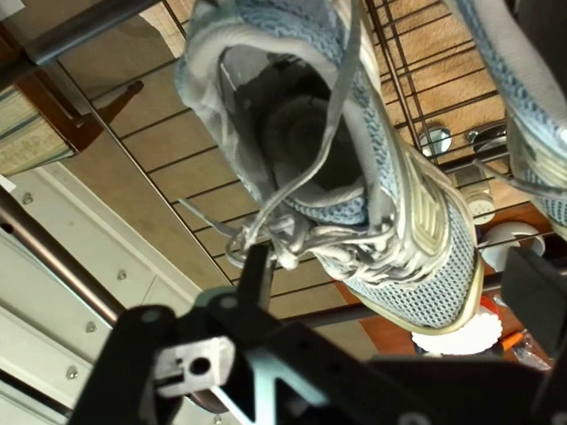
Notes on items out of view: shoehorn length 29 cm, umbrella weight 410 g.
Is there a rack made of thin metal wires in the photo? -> Yes, there is a rack made of thin metal wires.
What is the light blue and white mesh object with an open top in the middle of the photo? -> It is a sneaker.
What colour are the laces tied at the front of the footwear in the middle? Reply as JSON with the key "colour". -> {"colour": "grey"}
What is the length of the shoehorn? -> The shoehorn is 29 cm long.
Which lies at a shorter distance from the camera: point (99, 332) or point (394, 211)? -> Point (394, 211)
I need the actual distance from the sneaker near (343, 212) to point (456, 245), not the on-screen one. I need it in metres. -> Approximately 0.087 m
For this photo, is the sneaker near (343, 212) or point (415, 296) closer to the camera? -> The sneaker near (343, 212)
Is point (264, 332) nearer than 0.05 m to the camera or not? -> No
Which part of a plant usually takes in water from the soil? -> The roots
